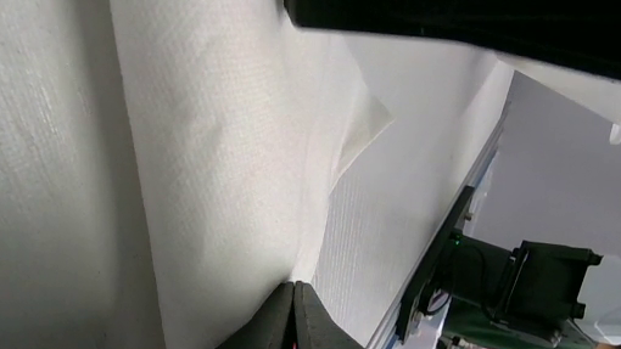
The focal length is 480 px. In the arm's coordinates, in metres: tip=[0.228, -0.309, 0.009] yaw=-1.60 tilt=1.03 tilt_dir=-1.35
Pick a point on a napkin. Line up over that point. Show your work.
Napkin: pixel (219, 158)
Going straight down, the gripper lands at: (253, 281)
Offset right in the image ≈ -0.014 m
Offset up in the image ≈ 0.052 m
Image right, in the arm's axes = (cos(yaw), sin(yaw)) = (cos(-1.60), sin(-1.60)) = (-0.029, -1.000)
Image up, in the arm's axes = (-sin(yaw), cos(yaw)) = (1.000, -0.029)
Move = offset right · image right + offset up · image up = -0.014 · (-0.029, -1.000) + 0.052 · (1.000, -0.029) = (0.052, 0.012) m
New position = tip + move = (0.228, -0.309) + (0.052, 0.012) = (0.280, -0.297) m
Distance to move = √(0.052² + 0.012²) = 0.053 m
Lined up to begin with (within 0.02 m)? 0.053 ≥ 0.02, so no
